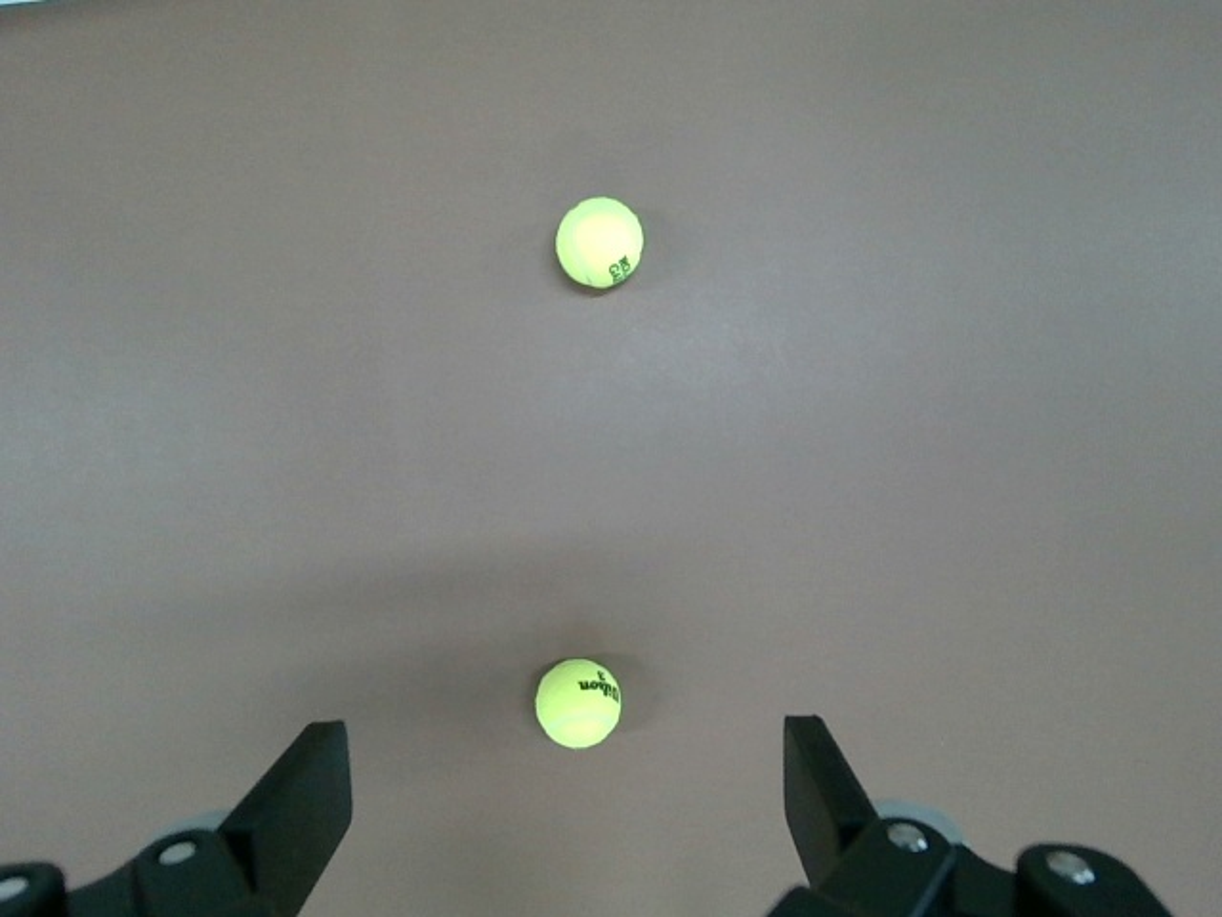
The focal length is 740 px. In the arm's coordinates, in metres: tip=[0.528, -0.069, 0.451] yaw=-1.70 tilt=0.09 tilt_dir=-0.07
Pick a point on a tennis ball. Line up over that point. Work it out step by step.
Tennis ball: at (579, 692)
Where the gripper would land: (601, 520)
Gap right in the picture: about -0.018 m
Gap up in the picture: about -0.123 m
Picture right, in the arm's axes = (cos(yaw), sin(yaw)) = (cos(-1.70), sin(-1.70)) = (-0.129, -0.992)
Picture up, in the arm's axes = (-sin(yaw), cos(yaw)) = (0.992, -0.129)
Move = gap right * picture right + gap up * picture up = -0.018 * (-0.129, -0.992) + (-0.123) * (0.992, -0.129) = (-0.120, 0.034) m
Target = tip + move = (0.528, -0.069) + (-0.120, 0.034) = (0.408, -0.035) m
Length of the move = sqrt((-0.120)^2 + 0.034^2) = 0.125 m
Lined up to begin with (within 0.02 m)? 0.125 >= 0.02, so no
